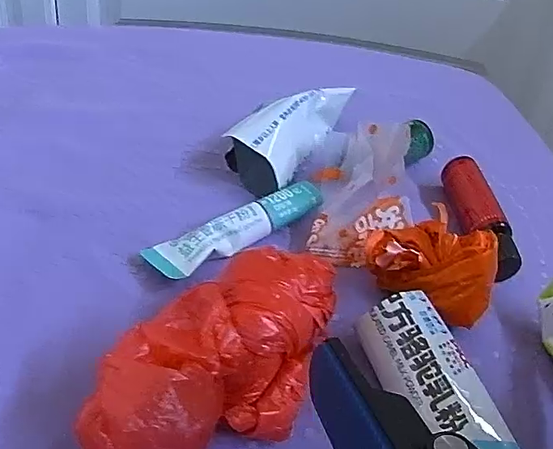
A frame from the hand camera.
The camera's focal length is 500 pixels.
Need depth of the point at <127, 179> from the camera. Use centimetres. About 23.9 centimetres.
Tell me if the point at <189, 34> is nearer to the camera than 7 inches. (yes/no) No.
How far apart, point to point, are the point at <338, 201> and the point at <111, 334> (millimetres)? About 111 millimetres.
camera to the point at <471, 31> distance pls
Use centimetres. About 70.3 centimetres.
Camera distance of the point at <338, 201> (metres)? About 0.220 metres.
